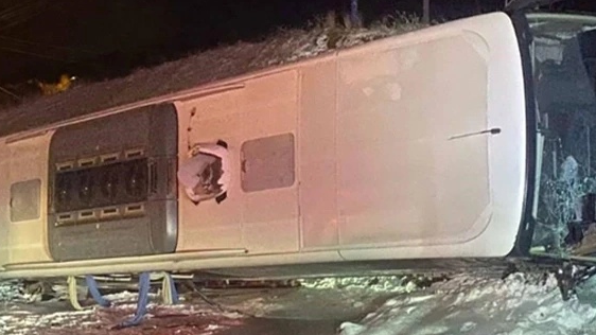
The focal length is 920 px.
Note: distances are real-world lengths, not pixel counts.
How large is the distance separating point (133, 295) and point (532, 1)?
5.79m

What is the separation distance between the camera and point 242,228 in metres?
7.44

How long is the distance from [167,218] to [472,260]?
10.3 ft

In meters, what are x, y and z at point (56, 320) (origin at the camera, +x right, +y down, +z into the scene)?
(-2.47, 1.59, 9.66)

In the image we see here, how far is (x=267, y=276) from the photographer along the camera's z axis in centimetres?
811

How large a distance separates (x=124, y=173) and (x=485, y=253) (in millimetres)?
4027

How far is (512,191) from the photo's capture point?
5.67 meters

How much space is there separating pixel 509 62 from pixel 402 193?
45.7 inches

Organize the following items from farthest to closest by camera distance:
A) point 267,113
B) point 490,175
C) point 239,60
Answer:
point 239,60 → point 267,113 → point 490,175

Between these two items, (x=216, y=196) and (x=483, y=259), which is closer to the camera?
(x=483, y=259)

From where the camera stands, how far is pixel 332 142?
6814mm

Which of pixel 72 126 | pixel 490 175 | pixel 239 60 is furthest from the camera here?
pixel 239 60

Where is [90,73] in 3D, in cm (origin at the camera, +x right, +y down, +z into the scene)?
(-742, -335, 3434)

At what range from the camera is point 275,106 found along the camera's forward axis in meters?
7.33

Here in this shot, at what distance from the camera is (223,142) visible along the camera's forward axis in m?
7.74

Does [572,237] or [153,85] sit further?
[153,85]

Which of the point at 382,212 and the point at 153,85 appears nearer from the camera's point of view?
the point at 382,212

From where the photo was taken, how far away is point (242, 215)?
24.4ft

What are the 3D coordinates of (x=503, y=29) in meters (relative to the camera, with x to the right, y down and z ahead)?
(1.34, -0.90, 5.92)

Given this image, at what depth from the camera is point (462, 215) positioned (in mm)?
5904

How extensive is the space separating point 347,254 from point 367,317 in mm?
1424

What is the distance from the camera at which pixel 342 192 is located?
668cm

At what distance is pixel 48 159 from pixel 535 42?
17.9 feet
